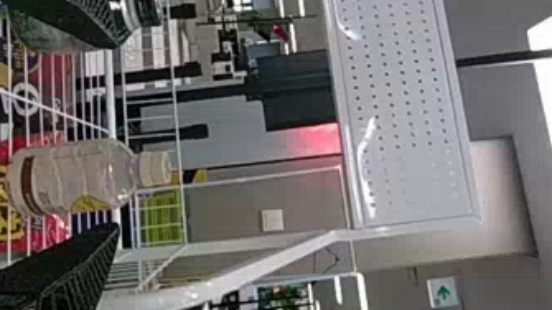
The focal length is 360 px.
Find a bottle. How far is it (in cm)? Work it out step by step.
Position in the image: (74, 177)
Edge pixels: (6, 184), (170, 168)
Span in the image = sqrt((170 - 6)^2 + (184 - 168)^2) = 165 px
Physical span: about 13.2 cm
Depth = focal length * physical span / span in the image = 360 * 13.2 / 165 = 28.8 cm
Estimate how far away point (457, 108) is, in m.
0.54
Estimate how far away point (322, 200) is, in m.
2.13
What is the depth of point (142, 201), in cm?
186.3
